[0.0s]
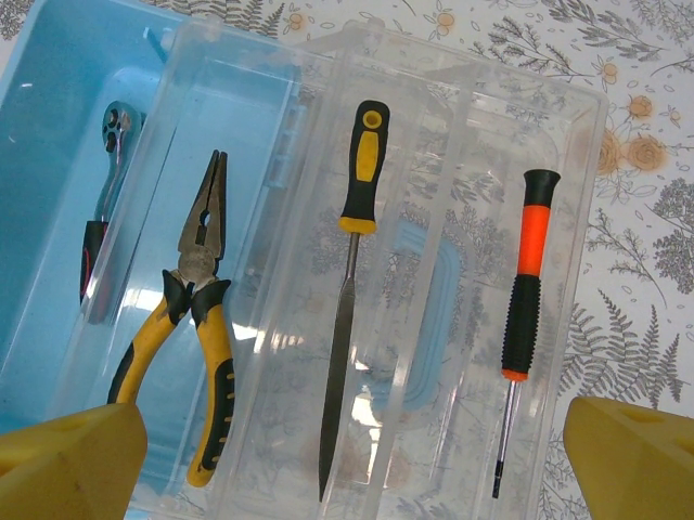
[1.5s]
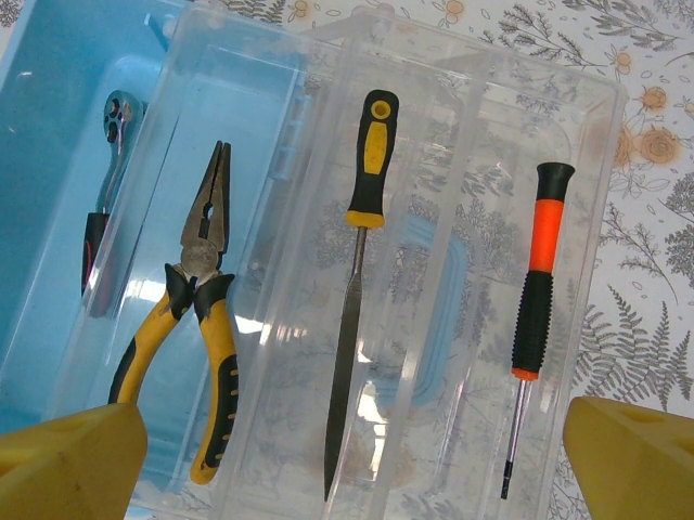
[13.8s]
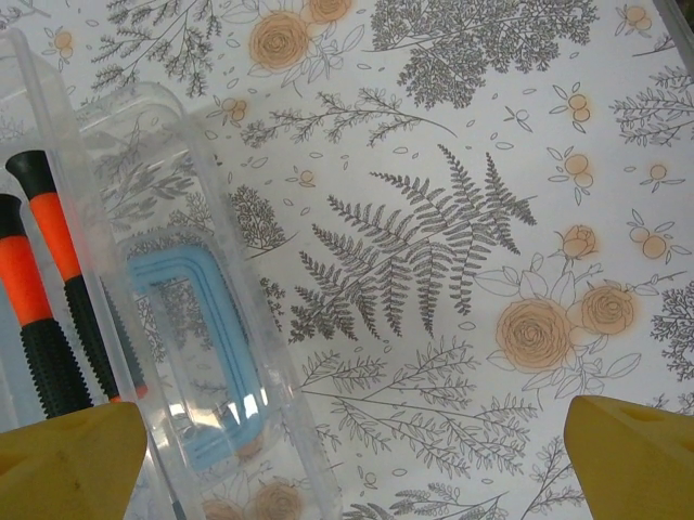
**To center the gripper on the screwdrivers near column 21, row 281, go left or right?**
Left.

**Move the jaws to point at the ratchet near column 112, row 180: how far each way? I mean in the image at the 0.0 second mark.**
Left by 16.0 cm and up by 0.0 cm.

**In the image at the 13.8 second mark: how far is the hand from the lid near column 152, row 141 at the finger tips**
25.3 cm.

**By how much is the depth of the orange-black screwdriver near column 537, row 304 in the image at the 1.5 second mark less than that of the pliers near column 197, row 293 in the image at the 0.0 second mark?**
2.7 cm.

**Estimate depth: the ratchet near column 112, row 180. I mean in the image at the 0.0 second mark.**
28.4 cm.

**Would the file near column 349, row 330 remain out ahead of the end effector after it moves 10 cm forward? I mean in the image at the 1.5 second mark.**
No.

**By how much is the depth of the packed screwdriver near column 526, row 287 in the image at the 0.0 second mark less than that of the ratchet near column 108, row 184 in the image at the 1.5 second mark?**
9.1 cm.

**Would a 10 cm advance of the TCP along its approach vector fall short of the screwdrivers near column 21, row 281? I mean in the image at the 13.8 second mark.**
No.

